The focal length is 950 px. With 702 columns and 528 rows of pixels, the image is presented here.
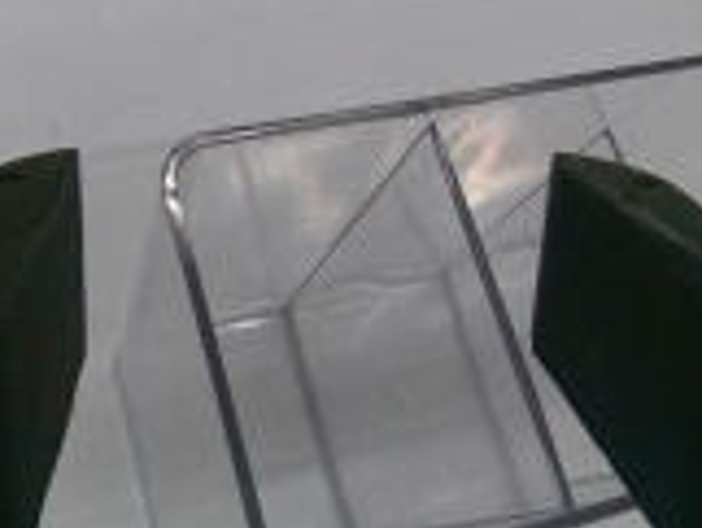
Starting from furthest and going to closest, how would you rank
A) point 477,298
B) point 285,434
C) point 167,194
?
point 477,298 > point 285,434 > point 167,194

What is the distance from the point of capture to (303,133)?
0.435 feet

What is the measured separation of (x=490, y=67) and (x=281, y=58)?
61 mm

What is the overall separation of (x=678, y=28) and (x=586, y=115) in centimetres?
14.7

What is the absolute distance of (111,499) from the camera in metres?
0.20

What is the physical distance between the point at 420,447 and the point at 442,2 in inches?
5.02

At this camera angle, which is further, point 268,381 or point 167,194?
point 268,381

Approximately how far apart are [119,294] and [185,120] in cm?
5.0

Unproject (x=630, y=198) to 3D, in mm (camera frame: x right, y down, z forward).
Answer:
(28, -7, 99)

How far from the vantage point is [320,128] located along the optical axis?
0.13 m

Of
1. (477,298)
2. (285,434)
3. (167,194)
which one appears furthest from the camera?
(477,298)

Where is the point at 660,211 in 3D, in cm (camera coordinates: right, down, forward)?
(3.0, -0.5, 9.6)

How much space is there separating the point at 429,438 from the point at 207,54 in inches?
4.47

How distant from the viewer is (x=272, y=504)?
21.4cm

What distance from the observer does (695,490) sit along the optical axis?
8.7 cm

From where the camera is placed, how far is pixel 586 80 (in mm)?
160

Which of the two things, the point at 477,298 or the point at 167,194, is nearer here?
the point at 167,194

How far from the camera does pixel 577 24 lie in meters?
0.28

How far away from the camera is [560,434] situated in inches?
9.43

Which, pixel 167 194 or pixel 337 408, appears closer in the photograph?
pixel 167 194

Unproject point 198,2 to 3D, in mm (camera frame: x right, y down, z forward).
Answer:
(-42, -71, 252)

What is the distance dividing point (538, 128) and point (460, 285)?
0.08m

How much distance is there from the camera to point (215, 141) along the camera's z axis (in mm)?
126
